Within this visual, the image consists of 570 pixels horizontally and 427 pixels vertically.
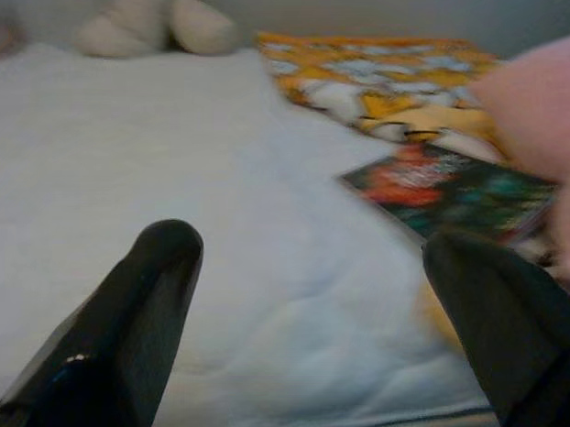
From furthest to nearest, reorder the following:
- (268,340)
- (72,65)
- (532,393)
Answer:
(72,65), (268,340), (532,393)

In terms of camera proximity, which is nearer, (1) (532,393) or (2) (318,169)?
(1) (532,393)

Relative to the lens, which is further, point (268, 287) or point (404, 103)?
point (404, 103)

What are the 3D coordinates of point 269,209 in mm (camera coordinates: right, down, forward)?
(-17, -5, 428)

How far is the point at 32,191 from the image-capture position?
1.451 ft

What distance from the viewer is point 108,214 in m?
0.413

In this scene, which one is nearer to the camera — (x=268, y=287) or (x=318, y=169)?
(x=268, y=287)

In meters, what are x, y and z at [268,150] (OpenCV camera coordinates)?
(-0.025, -0.094, 0.557)

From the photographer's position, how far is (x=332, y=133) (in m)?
0.620

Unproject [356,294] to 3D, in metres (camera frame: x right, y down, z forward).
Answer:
(0.065, 0.073, 0.334)

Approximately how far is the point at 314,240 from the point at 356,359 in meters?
0.124

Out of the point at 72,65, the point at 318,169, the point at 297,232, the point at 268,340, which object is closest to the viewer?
the point at 268,340

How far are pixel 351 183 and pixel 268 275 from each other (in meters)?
0.183

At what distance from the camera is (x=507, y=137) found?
0.470 meters

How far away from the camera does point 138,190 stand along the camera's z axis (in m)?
0.455

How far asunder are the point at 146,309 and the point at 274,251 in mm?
303

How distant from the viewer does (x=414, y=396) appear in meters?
0.308

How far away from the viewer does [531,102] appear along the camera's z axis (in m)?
0.440

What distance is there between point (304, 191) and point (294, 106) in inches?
13.12

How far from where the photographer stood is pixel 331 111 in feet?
2.251

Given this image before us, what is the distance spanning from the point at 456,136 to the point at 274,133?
28.1cm

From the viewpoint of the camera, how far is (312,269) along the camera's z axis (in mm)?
352

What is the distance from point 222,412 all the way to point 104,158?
38.9 cm
